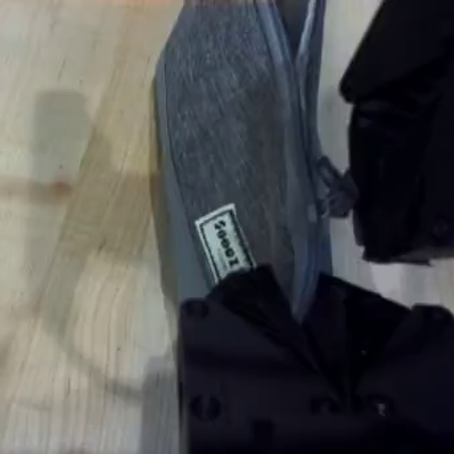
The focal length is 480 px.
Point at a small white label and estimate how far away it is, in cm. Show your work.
Location: (221, 234)
Endpoints: (204, 249), (242, 236)
Span in the image = √((242 - 204)² + (249 - 236)²) = 40 px
True span ≈ 1.8 cm
Depth = focal length · true span / span in the image = 480 · 1.8 / 40 = 21.6 cm
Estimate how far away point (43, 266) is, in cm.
24.9
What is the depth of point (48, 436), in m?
0.210
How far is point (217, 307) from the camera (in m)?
0.161
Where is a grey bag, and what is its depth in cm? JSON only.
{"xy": [256, 190], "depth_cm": 21.1}
